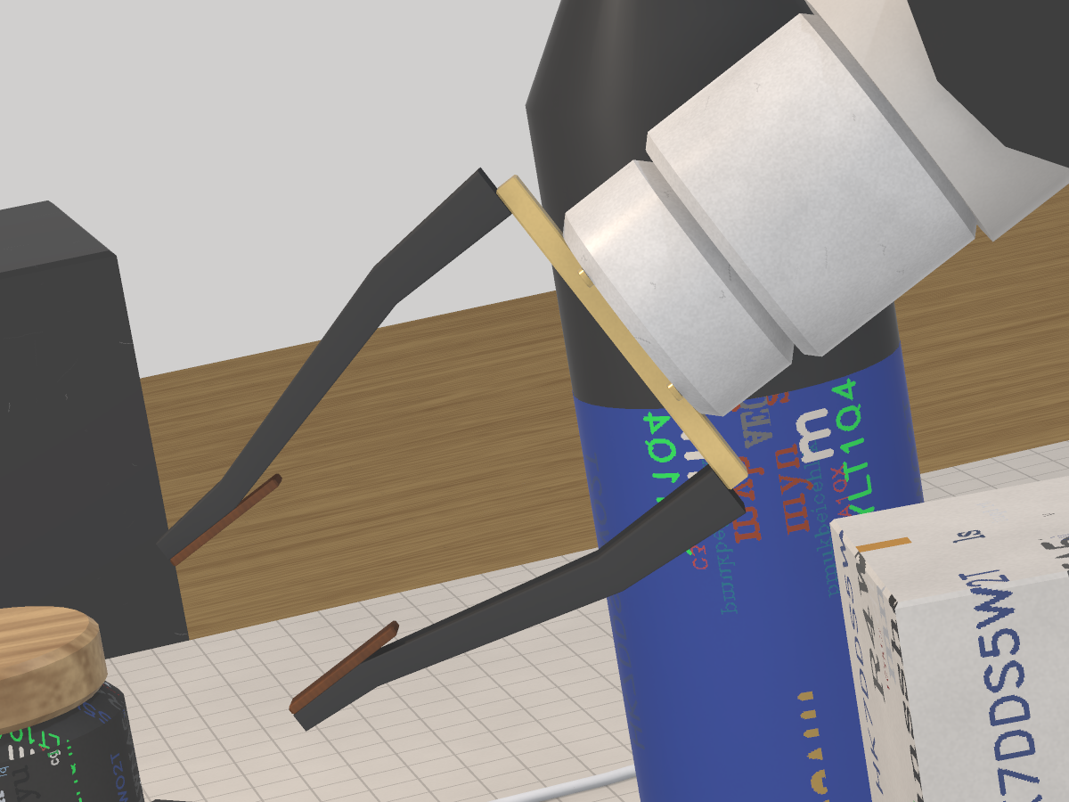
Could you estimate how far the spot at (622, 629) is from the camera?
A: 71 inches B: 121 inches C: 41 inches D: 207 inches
C
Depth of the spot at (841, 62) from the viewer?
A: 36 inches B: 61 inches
A
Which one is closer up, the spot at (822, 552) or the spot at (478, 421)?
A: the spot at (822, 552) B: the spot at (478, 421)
A
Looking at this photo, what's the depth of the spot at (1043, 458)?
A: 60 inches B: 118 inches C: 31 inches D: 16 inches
A
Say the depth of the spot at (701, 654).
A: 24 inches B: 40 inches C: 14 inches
B
